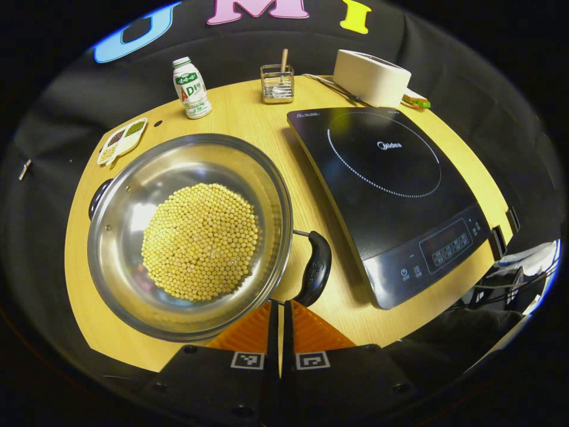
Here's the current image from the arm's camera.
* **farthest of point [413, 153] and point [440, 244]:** point [413, 153]
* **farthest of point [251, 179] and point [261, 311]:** point [251, 179]
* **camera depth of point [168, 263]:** 21.1 centimetres
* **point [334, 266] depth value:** 22.0 centimetres
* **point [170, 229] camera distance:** 23.1 centimetres
